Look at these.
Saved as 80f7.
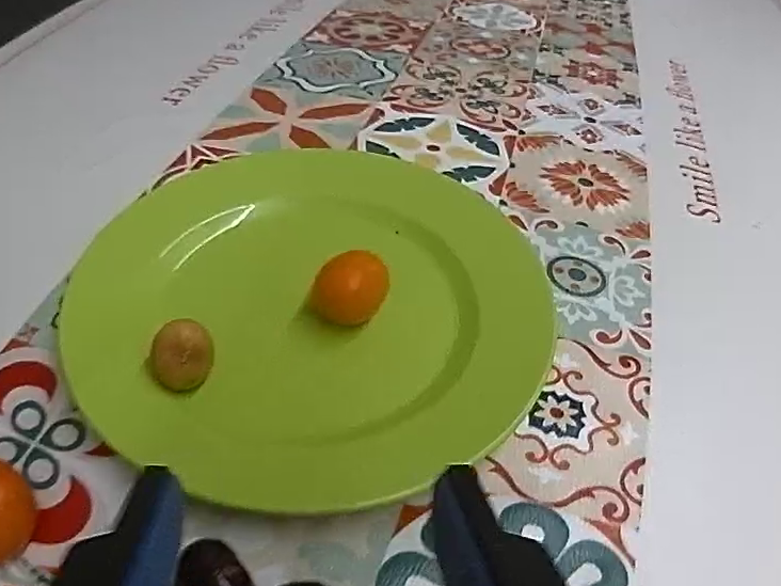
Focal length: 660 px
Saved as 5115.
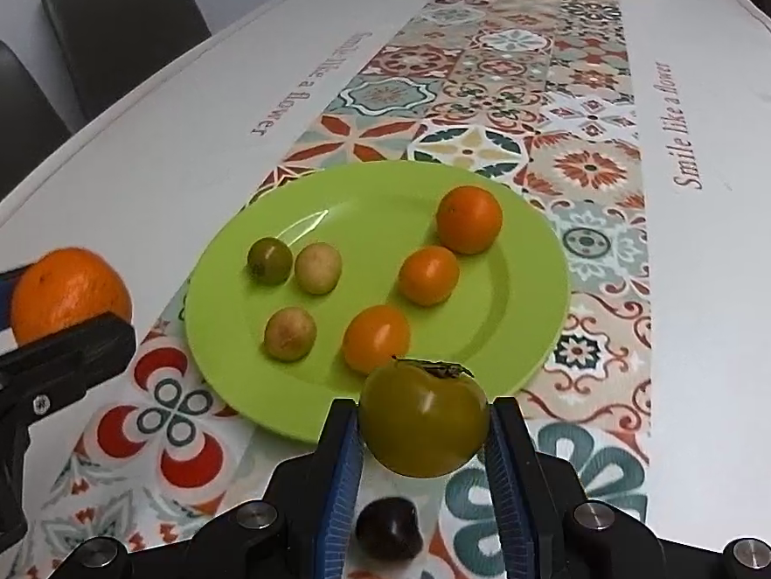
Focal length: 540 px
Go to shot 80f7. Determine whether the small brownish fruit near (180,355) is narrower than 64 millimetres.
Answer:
yes
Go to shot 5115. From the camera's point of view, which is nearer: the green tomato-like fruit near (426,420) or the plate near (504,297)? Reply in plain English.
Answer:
Of the green tomato-like fruit near (426,420) and the plate near (504,297), the lower depth value goes to the green tomato-like fruit.
